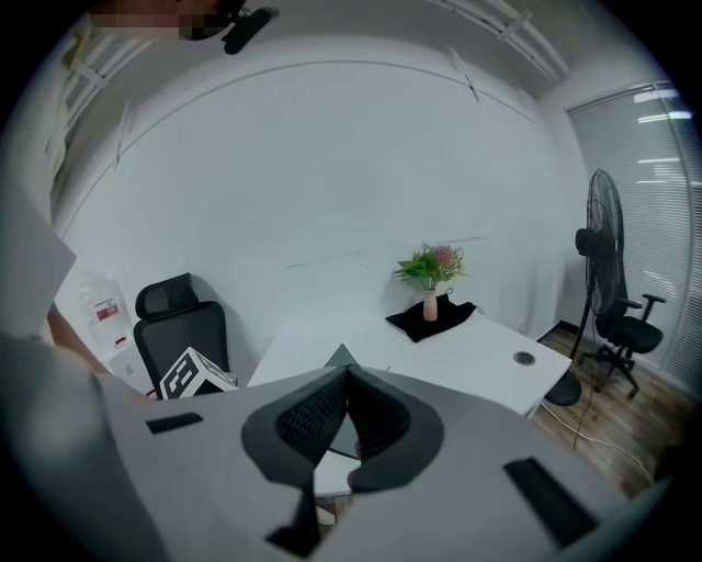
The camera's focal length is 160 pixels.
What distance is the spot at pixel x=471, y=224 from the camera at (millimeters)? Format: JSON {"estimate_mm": 707}
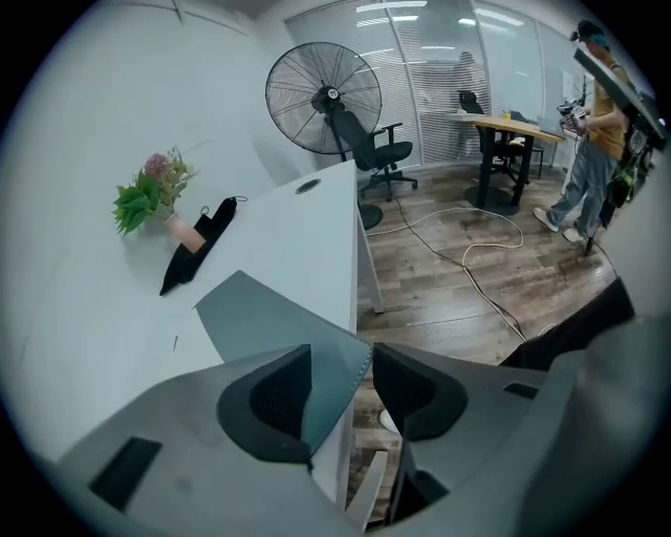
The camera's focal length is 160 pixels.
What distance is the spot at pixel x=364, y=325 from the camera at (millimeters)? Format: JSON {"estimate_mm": 850}
